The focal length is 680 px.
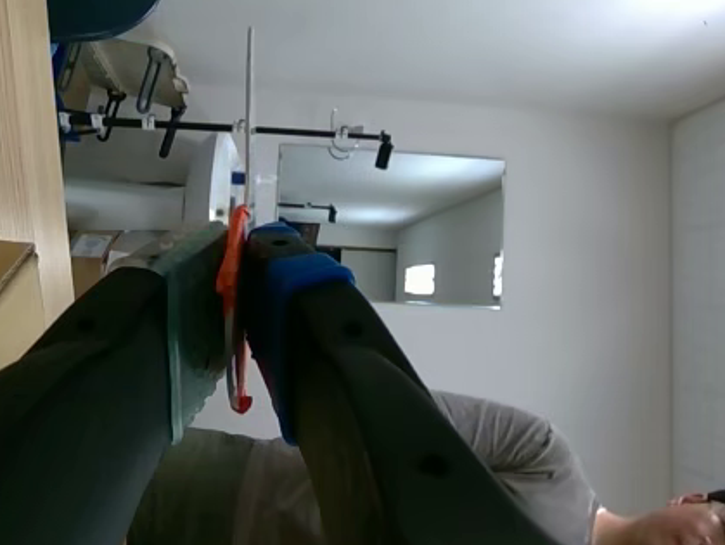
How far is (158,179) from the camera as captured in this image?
2454mm

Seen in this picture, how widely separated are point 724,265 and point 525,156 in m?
0.771

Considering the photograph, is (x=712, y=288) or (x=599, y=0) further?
(x=712, y=288)

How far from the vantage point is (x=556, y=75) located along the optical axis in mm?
2270

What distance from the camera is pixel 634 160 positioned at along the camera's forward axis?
8.782ft

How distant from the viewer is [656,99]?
8.083 ft

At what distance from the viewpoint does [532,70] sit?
224.2 centimetres

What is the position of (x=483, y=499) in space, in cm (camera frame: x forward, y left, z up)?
(6.6, -1.1, -2.1)

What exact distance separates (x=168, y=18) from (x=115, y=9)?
5.130 ft

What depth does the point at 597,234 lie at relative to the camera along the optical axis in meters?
2.657

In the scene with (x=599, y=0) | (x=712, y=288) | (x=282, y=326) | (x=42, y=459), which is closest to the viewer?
(x=42, y=459)

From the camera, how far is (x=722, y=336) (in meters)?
2.405

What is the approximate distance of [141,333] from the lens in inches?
3.56

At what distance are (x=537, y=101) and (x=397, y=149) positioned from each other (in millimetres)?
542

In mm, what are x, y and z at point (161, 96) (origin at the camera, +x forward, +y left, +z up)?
(2214, 681, 599)

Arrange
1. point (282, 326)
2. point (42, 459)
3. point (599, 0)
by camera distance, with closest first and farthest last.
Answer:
1. point (42, 459)
2. point (282, 326)
3. point (599, 0)

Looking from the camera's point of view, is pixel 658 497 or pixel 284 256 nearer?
pixel 284 256

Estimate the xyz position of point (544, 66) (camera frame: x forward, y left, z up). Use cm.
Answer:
(220.6, -58.6, 66.9)

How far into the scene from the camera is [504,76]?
90.62 inches

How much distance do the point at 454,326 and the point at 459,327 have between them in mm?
21

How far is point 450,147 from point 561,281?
2.152ft

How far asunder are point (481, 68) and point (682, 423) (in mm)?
1487

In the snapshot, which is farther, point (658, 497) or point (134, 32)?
point (658, 497)
